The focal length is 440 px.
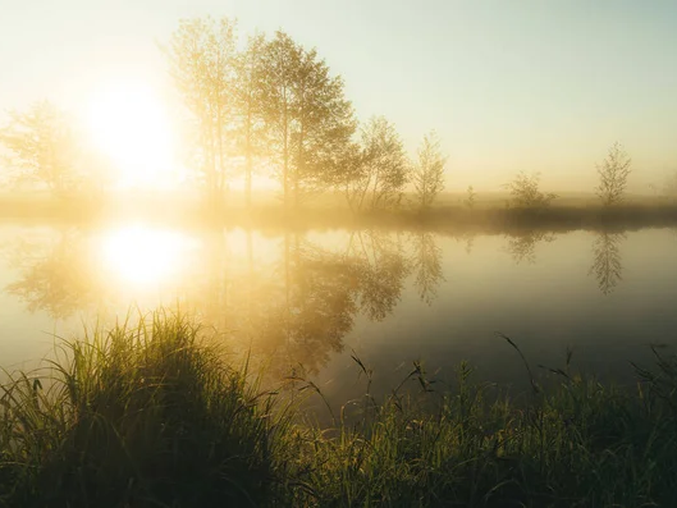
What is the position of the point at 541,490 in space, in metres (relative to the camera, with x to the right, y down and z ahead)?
(1.77, 2.06, 3.78)

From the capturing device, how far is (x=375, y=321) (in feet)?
35.4

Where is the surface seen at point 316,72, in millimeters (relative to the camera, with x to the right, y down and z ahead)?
(-1925, -16211, 38972)

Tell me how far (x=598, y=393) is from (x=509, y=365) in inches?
92.6

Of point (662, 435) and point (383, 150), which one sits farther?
point (383, 150)

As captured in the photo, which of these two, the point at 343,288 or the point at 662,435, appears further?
the point at 343,288

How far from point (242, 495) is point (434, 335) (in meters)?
6.53

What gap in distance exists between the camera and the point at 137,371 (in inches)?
166

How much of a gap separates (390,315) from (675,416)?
7.33 metres

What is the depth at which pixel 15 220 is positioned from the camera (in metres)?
55.5

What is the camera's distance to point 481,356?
317 inches

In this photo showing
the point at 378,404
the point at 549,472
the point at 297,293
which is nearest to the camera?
the point at 549,472

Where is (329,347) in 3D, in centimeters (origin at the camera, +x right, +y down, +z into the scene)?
(-18, 189, 885)

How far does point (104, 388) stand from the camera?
384 cm

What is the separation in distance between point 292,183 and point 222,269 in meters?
23.3

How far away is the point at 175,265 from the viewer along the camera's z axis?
62.7 feet

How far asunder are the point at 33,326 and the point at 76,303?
6.48ft

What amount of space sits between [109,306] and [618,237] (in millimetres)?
35393

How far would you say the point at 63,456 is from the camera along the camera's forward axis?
319cm

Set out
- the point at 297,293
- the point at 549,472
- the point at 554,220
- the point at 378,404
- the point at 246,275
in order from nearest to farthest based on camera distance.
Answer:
1. the point at 549,472
2. the point at 378,404
3. the point at 297,293
4. the point at 246,275
5. the point at 554,220

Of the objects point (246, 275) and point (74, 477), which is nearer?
point (74, 477)

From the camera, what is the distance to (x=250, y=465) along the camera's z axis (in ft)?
12.7

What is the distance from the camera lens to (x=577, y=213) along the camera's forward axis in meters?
50.7
